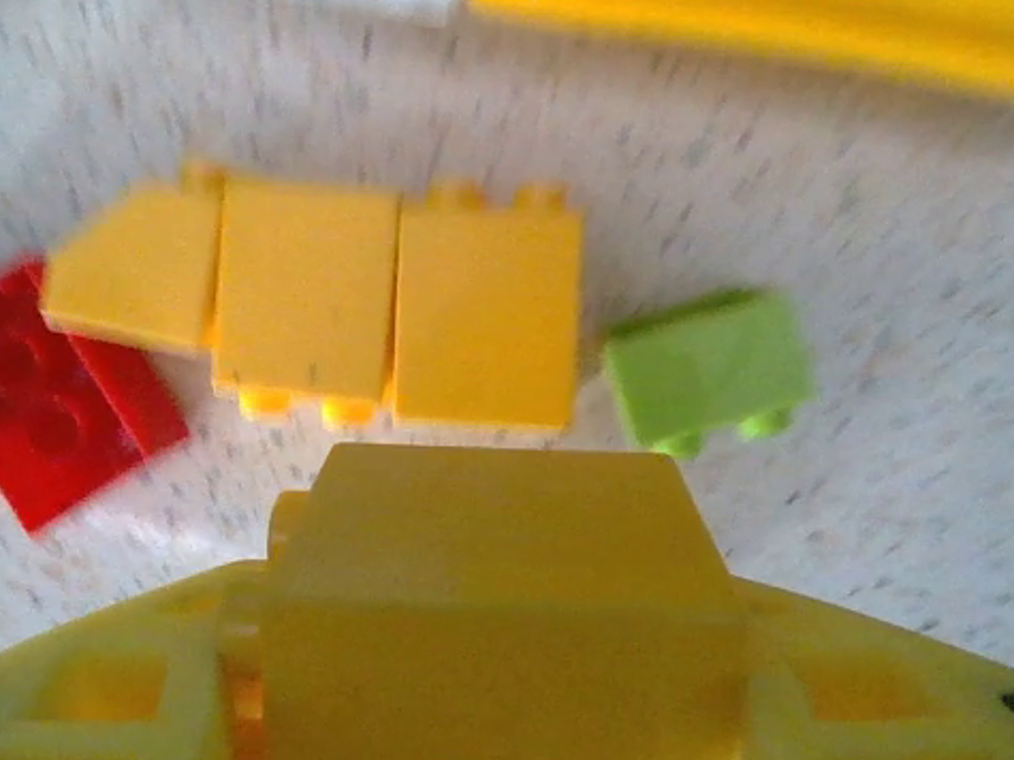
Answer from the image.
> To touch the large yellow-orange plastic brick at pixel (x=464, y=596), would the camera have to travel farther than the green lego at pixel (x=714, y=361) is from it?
no
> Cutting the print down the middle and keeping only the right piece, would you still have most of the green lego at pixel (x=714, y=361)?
yes
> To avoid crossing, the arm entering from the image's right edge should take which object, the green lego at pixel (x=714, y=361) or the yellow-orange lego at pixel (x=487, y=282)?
the green lego
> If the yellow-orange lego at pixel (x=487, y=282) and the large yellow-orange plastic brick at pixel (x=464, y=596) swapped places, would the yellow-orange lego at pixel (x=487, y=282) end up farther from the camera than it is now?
no
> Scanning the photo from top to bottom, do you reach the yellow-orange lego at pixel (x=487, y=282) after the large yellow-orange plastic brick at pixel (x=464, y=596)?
no
